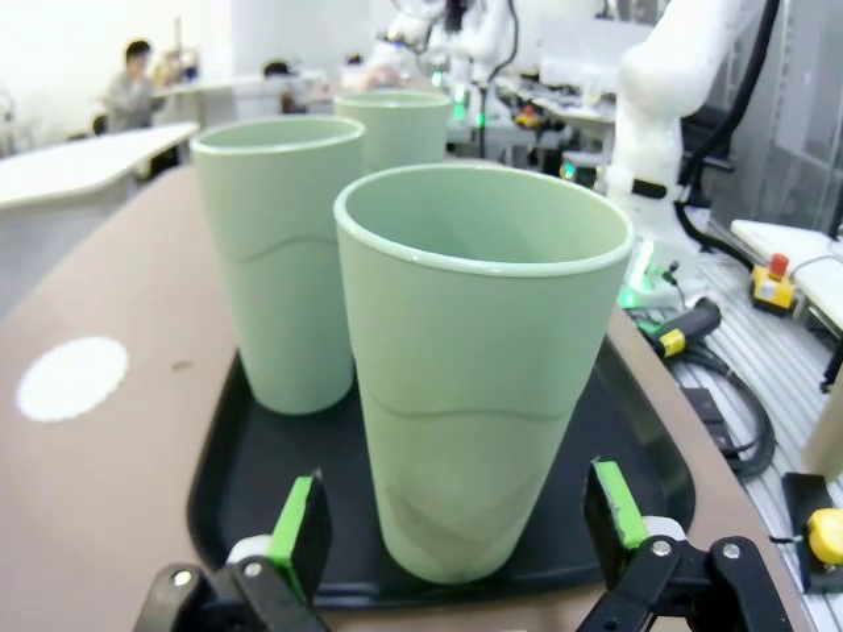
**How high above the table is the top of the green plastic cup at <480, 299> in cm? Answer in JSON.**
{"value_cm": 16.0}

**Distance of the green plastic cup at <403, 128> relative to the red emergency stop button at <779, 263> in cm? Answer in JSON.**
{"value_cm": 74.5}

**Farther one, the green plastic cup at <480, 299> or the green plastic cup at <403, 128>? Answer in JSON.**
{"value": "green plastic cup at <403, 128>"}

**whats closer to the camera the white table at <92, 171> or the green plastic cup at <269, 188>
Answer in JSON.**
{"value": "green plastic cup"}

